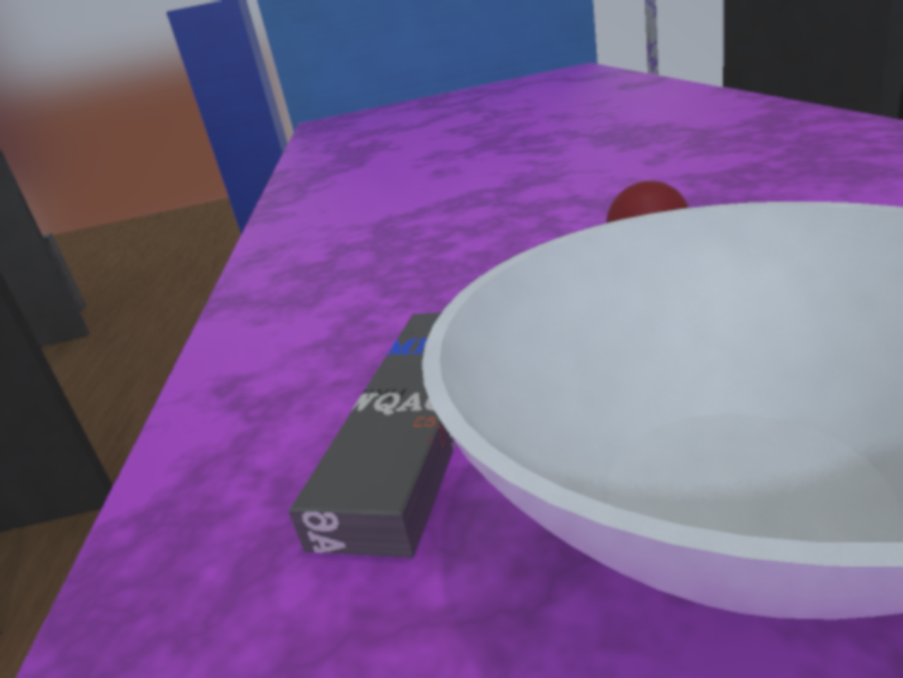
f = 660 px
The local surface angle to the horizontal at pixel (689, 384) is 48 deg.
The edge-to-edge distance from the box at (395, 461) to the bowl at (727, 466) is 3.0 cm.
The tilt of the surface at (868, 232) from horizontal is 71 deg.
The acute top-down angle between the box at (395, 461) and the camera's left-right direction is 76 deg.
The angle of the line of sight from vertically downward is 63 deg.
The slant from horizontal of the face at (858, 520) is 0 deg.
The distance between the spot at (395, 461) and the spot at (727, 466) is 10.1 cm.
